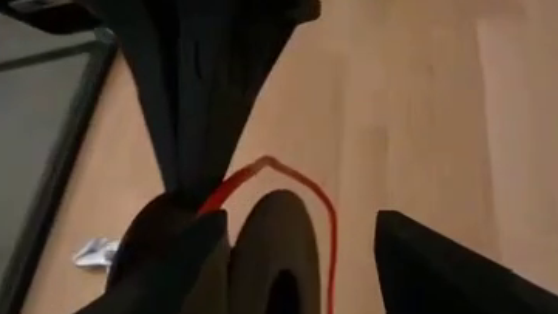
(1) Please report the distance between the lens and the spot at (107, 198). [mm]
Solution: approximately 563 millimeters
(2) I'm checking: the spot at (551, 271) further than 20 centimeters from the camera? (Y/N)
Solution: Y
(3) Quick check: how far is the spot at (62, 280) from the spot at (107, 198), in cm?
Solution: approximately 10 centimeters
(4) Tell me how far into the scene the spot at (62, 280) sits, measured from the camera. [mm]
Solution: approximately 526 millimeters
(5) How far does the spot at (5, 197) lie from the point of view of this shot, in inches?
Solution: approximately 72 inches
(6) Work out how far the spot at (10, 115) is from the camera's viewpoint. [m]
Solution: approximately 2.08 meters
